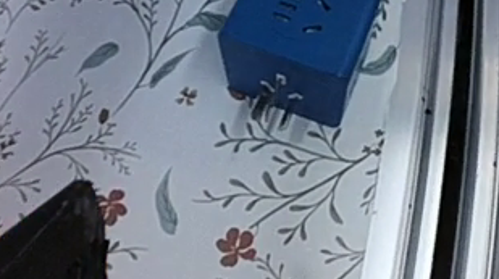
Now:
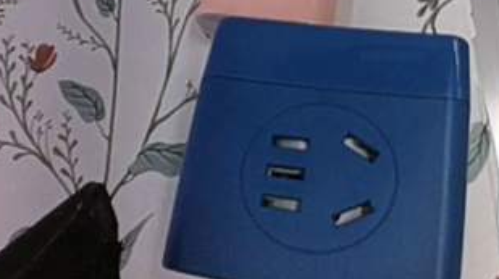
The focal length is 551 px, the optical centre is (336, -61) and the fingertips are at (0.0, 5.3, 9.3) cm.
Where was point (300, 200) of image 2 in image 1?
[290, 18]
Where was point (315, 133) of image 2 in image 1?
out of view
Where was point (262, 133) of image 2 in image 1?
out of view
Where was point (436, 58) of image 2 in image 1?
out of view
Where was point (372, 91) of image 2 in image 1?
out of view
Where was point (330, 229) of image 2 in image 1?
[300, 33]
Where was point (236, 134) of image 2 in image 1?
out of view
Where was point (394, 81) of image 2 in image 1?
out of view
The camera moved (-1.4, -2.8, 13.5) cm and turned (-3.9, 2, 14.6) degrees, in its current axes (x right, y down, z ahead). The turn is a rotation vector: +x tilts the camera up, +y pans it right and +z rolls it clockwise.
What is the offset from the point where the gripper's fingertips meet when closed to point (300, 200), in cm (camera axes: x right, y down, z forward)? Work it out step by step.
In image 1: (290, 18)
Lens distortion: too large to triangulate
Depth by eye: about 9.9 cm
Right of the camera: about -0.7 cm
Down from the camera: about 5.1 cm
From the fingertips = (right, down, depth) - fingertips = (-0.7, 5.1, 9.9) - (0.0, 5.3, 9.3) = (-0.7, -0.2, 0.6) cm
Is that point where the fingertips would close? maybe
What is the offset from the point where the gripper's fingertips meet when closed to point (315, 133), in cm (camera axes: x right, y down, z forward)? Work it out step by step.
In image 1: out of view, so can't triangulate
Depth by eye: about 10.6 cm
Right of the camera: about -0.4 cm
Down from the camera: about 3.9 cm
From the fingertips = (right, down, depth) - fingertips = (-0.4, 3.9, 10.6) - (0.0, 5.3, 9.3) = (-0.4, -1.4, 1.3) cm
Is that point where the fingertips would close? no
